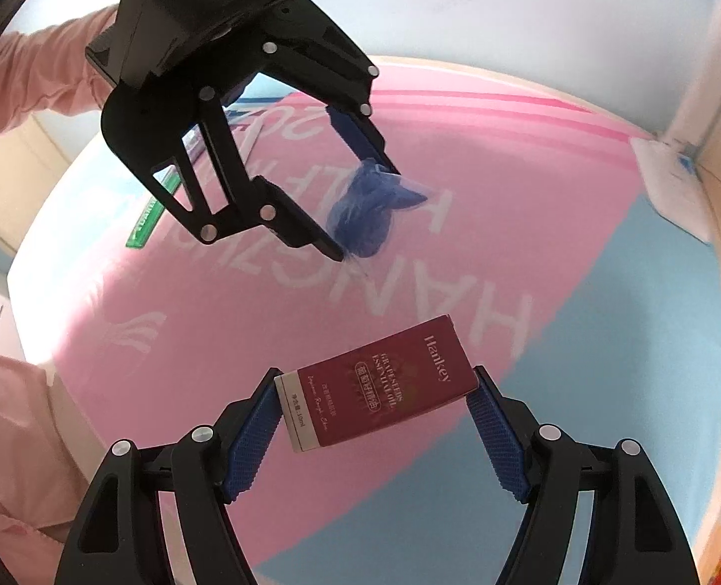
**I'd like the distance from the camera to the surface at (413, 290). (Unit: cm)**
approximately 19.6 centimeters

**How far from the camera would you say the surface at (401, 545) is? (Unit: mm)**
approximately 129 millimeters

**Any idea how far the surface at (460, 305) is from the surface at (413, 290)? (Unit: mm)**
approximately 32 millimeters

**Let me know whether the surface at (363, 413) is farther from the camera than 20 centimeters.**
no

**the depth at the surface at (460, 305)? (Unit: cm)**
approximately 18.7 centimeters

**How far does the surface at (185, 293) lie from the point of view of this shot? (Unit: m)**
approximately 0.221 meters

